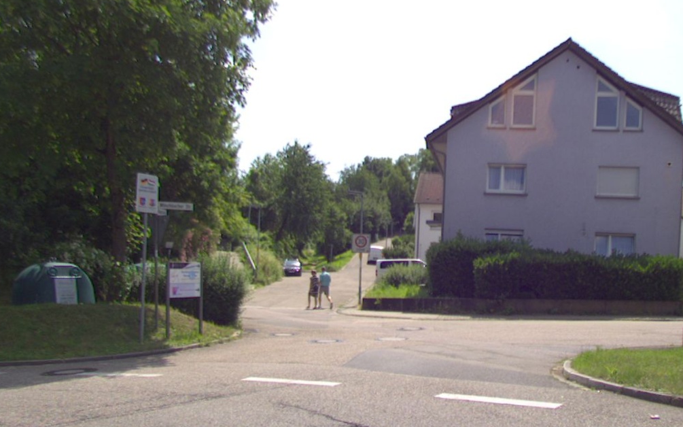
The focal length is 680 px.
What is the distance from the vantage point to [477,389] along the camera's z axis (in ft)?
27.7

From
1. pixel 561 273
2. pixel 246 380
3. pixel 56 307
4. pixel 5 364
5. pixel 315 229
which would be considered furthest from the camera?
pixel 315 229

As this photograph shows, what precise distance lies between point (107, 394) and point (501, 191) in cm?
2288

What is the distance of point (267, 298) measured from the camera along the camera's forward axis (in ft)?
115

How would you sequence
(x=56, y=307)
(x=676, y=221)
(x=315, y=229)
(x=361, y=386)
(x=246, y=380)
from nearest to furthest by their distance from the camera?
(x=361, y=386), (x=246, y=380), (x=56, y=307), (x=676, y=221), (x=315, y=229)

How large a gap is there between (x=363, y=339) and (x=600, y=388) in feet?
27.6

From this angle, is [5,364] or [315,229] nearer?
[5,364]

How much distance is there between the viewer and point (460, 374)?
9.69 meters

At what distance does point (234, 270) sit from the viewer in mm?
19133

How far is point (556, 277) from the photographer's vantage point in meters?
23.6

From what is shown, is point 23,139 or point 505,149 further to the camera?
point 505,149

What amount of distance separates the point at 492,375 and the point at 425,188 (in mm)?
53318

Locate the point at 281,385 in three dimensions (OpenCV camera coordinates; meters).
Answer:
(-0.80, 2.25, 9.11)

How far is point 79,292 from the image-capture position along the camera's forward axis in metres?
17.9

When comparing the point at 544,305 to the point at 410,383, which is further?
the point at 544,305

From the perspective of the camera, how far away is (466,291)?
2604cm

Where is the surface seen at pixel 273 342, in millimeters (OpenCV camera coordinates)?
(-1555, 2916, 15786)

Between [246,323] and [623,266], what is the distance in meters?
13.3

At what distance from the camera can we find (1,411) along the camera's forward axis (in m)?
7.97

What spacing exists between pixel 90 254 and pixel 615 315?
17.8 metres

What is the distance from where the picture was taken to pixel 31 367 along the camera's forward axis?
12.3 metres

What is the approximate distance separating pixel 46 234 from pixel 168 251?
4.12 metres

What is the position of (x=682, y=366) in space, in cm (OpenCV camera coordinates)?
(449, 193, 837)
